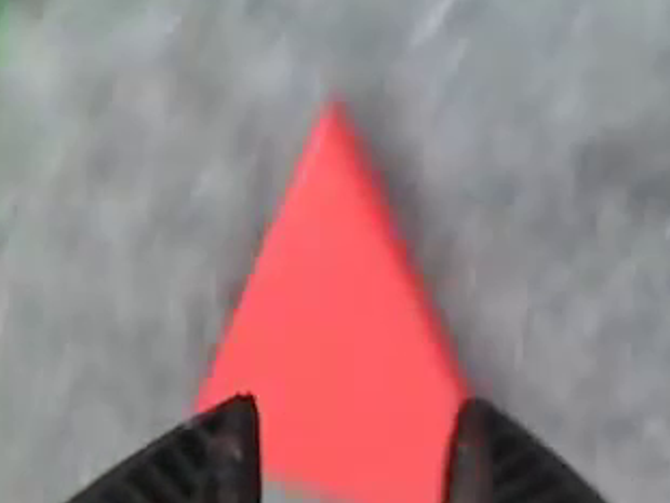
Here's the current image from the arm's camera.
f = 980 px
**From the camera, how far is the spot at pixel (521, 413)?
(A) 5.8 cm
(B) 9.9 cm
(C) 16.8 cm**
C

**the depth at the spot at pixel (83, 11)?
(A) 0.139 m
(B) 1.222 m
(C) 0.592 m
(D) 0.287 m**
A

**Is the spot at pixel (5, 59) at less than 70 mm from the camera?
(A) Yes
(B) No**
B

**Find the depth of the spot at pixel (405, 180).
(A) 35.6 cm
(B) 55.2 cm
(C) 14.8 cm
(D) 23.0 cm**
C

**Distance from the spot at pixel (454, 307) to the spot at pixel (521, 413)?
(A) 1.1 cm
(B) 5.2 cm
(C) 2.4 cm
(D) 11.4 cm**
C

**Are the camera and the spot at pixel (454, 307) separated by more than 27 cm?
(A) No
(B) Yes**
A

